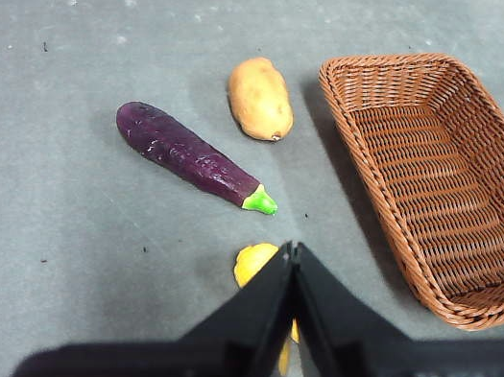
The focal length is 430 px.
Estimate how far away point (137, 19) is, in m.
0.531
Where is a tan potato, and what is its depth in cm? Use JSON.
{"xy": [261, 109], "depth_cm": 42.5}
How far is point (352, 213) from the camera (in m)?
0.431
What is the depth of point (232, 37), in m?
0.553
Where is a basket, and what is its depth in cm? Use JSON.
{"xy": [492, 247], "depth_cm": 43.0}
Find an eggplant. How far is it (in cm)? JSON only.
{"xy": [148, 129], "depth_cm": 39.0}
